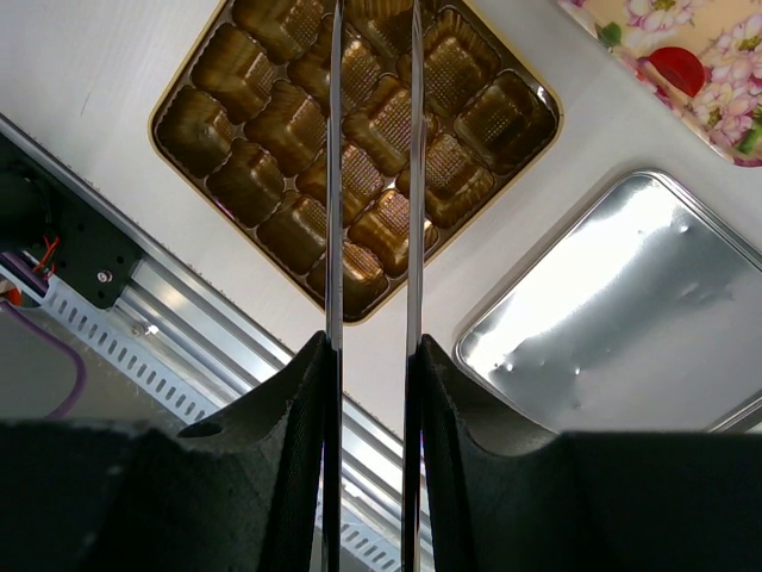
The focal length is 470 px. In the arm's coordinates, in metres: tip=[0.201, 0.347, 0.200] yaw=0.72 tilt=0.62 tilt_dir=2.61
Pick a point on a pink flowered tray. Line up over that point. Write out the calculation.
Pink flowered tray: pixel (694, 50)
Where the gripper would land: (425, 254)
Offset right in the picture ≈ 0.139 m
Offset up in the picture ≈ 0.112 m
Picture right, in the arm's axes = (cos(yaw), sin(yaw)) = (cos(0.72), sin(0.72)) = (0.752, 0.659)
Picture up, in the arm's axes = (-sin(yaw), cos(yaw)) = (-0.659, 0.752)
Move = offset right × picture right + offset up × picture up = 0.139 × (0.752, 0.659) + 0.112 × (-0.659, 0.752) = (0.031, 0.176) m
Target = tip + move = (0.201, 0.347) + (0.031, 0.176) = (0.232, 0.523) m
Distance to move = √(0.031² + 0.176²) = 0.179 m
Lined up before the move (within 0.02 m)? 0.179 ≥ 0.02, so no
